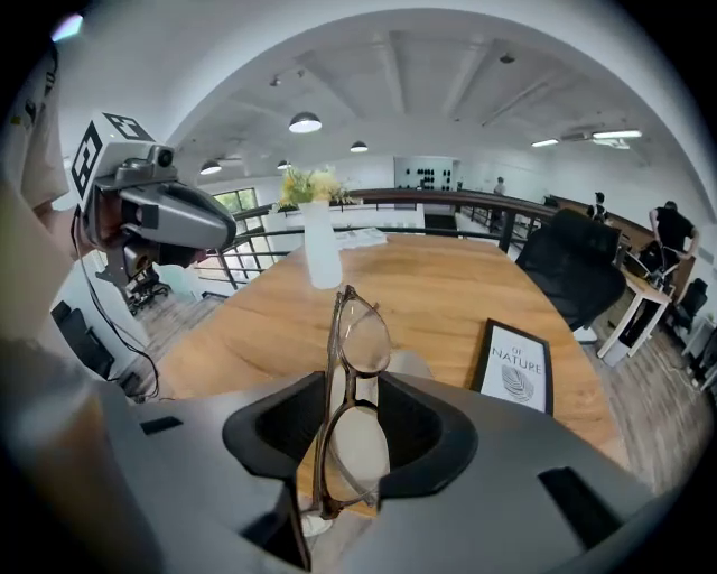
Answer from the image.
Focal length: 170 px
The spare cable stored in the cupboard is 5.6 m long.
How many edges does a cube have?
Twelve edges
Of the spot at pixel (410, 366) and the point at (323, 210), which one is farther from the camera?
The point at (323, 210)
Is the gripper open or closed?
The gripper is closed on the item between its jaws.
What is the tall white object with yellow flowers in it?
A vase
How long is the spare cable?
The spare cable is 5.6 m long.
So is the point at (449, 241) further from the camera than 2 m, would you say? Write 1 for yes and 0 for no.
0
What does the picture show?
A gripper holds a pair of glasses over a wooden table with a vase of flowers and a framed print, in a bright office with people in the background.
